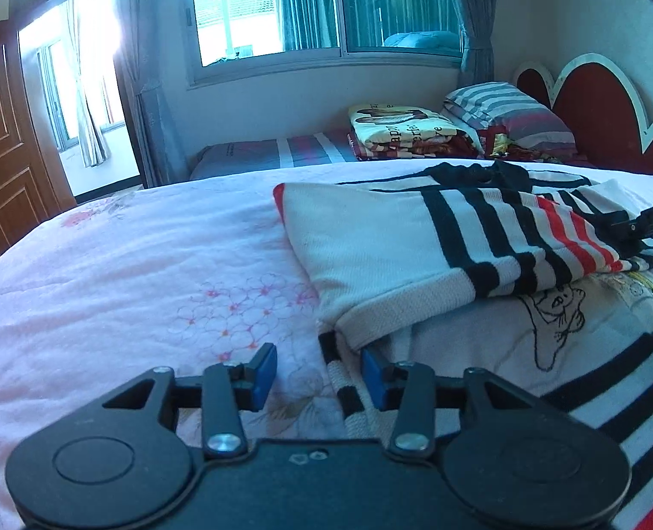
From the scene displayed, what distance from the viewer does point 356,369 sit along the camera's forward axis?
0.478 feet

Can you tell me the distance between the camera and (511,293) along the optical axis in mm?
177

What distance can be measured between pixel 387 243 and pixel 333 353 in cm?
8.7

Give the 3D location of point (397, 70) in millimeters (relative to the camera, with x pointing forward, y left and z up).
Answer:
(1492, -394, 1084)

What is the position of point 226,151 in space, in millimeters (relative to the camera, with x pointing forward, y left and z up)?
(1457, 496, 569)

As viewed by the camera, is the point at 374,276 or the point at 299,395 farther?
the point at 374,276

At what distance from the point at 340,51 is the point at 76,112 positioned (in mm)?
2769

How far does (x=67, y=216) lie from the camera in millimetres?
348

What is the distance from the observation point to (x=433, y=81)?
1.537 metres

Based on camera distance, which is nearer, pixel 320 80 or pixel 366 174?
pixel 366 174

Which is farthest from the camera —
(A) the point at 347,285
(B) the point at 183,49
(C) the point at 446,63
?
(C) the point at 446,63

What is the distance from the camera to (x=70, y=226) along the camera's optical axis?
32.0 cm

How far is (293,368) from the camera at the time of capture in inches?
6.05

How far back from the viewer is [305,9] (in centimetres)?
135.9

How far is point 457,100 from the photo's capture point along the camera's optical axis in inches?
55.97

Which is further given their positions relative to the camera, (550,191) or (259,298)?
(550,191)

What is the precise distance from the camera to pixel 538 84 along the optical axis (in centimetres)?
133.3

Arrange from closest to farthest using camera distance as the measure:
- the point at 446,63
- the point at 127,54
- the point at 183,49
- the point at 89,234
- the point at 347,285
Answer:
the point at 347,285, the point at 89,234, the point at 127,54, the point at 183,49, the point at 446,63

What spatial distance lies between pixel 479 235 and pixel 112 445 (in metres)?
0.234

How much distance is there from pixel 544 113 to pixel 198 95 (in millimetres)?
1705

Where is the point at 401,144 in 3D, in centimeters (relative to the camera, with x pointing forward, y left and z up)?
(112.2, -28.4, 45.9)

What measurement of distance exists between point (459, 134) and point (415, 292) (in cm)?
118.1

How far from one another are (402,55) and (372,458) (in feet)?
6.315
